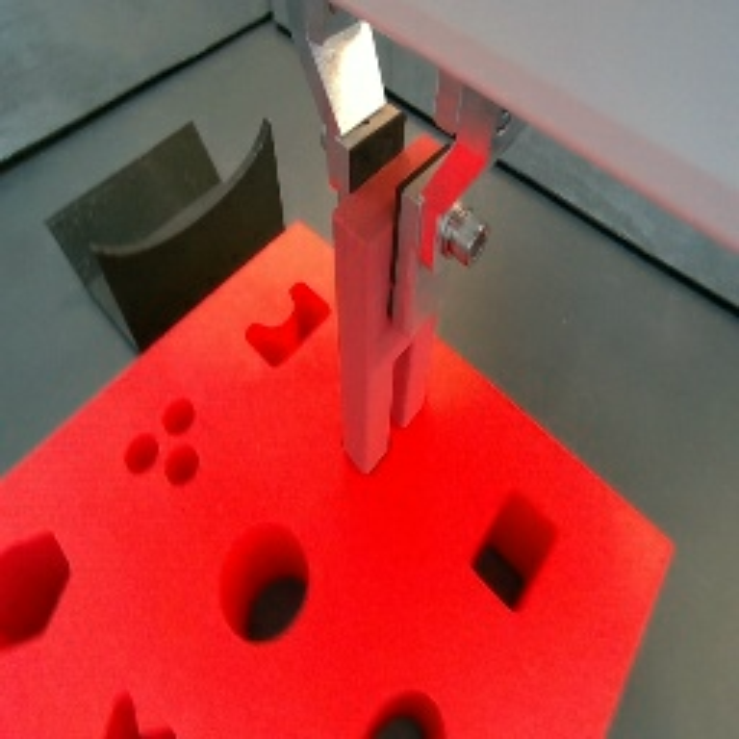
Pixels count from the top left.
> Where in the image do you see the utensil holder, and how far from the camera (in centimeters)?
I can't answer that: there isn't a utensil holder in the photo.
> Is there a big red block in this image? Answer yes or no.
Yes
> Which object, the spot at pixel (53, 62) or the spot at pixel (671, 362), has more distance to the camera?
Looks like the spot at pixel (53, 62).
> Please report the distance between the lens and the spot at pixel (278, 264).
Approximately 25.7 cm.
